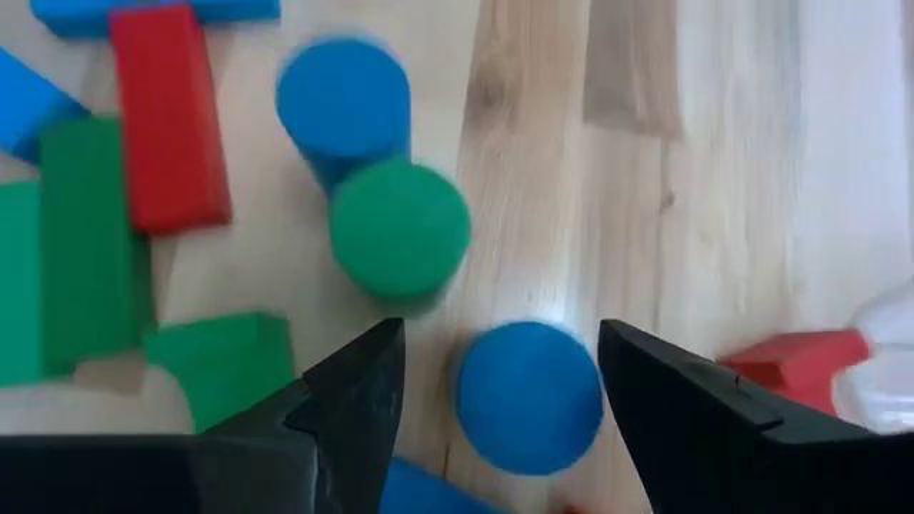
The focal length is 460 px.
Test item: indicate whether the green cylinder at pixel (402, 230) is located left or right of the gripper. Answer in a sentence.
In this image, the green cylinder at pixel (402, 230) sits on the gripper's left.

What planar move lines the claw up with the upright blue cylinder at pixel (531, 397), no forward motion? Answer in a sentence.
The planar move that aligns the end effector with the upright blue cylinder at pixel (531, 397) is 0.1 inches to the right and 0.1 inches down.

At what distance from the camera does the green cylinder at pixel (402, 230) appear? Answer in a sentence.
Along the camera's viewing axis, the green cylinder at pixel (402, 230) is 3.9 inches out.

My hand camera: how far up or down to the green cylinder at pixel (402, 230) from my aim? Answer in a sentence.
The up/down offset of the green cylinder at pixel (402, 230) from the tool axis, in the end effector's frame, is 1.0 inches up.

